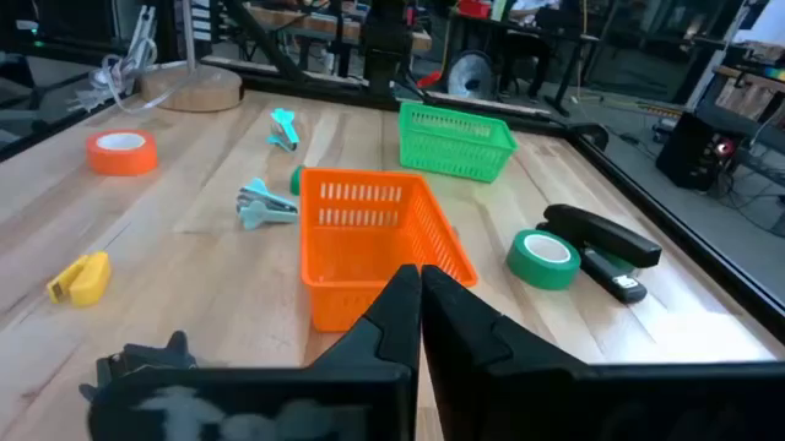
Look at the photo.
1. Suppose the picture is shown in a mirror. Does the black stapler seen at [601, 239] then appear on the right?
no
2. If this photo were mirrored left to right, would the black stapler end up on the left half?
yes
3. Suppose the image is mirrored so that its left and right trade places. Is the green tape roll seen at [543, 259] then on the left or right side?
left
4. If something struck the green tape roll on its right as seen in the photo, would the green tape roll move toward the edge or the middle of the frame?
the middle
